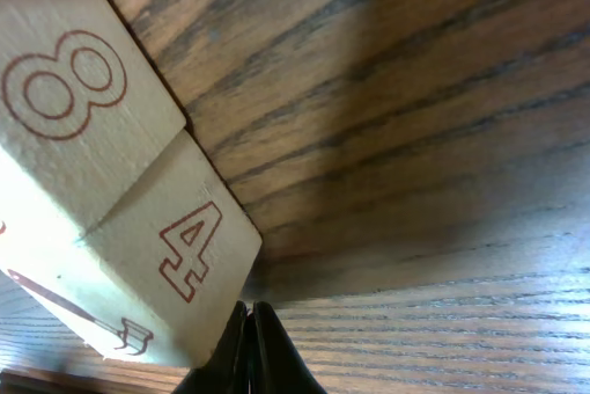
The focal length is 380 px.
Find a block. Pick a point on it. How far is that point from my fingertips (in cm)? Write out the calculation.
Where the fingertips would meet: at (247, 321), depth: about 9.5 cm
Block: at (139, 287), depth: about 5.5 cm
Forward = object depth - fingertip depth = 5.5 - 9.5 = -4.0 cm
Right of the fingertips: about -1.6 cm
Down from the fingertips: about -2.0 cm
Distance = sqrt(forward^2 + right^2 + down^2) = sqrt((-4.0)^2 + (-1.6)^2 + (-2.0)^2) = 4.7 cm
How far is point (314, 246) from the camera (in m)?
0.078
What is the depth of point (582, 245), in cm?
5.6
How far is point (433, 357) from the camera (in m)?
0.088
